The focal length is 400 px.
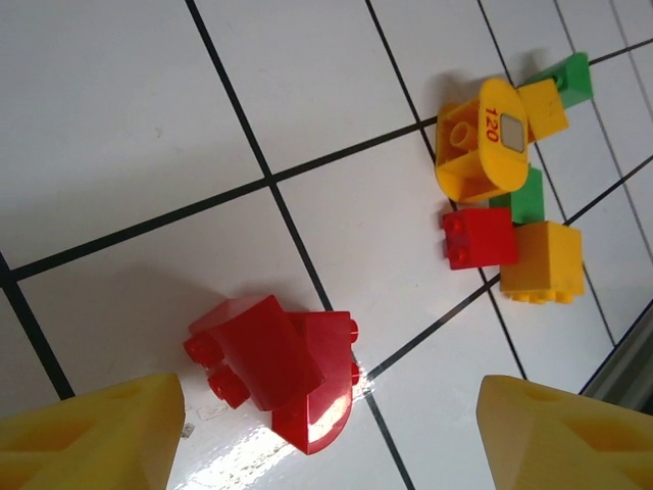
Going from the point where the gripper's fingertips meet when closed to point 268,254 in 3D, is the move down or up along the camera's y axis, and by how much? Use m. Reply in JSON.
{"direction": "up", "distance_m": 0.031}

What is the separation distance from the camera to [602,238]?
305mm

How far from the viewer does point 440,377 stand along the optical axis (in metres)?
0.207

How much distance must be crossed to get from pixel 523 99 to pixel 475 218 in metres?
0.076

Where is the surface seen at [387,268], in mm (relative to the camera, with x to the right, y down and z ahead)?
(31, 11, 200)

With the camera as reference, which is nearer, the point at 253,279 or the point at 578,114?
the point at 253,279

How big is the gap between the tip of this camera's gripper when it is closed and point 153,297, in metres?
0.084

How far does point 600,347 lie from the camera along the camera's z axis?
0.282 meters

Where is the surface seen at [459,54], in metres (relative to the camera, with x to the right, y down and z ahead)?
(0.085, -0.121, 0.252)

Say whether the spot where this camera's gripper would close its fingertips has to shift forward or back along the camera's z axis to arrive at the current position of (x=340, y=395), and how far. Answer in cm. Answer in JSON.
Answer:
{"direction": "forward", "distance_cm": 5.0}

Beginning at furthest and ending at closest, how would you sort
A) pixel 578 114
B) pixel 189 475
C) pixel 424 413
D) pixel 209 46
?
pixel 578 114 → pixel 424 413 → pixel 209 46 → pixel 189 475

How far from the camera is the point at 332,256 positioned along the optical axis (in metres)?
0.186

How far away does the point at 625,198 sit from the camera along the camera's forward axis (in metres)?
0.333

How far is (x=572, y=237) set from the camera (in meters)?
0.228

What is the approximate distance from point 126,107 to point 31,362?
0.310 ft

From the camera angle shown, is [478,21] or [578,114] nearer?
[478,21]

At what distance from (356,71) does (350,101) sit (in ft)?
0.060

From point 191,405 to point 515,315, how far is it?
0.191m

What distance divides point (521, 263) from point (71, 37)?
236 millimetres

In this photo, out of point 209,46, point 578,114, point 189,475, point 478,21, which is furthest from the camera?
point 578,114

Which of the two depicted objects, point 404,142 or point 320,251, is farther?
point 404,142

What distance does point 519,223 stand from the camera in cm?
23.3

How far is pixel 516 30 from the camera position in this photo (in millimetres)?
289

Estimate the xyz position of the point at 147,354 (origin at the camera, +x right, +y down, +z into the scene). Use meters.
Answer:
(-0.063, 0.038, 0.143)

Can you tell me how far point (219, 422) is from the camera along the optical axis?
0.152 meters

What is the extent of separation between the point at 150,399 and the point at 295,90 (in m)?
0.153

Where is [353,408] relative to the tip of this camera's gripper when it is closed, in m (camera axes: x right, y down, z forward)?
(0.012, 0.038, 0.086)
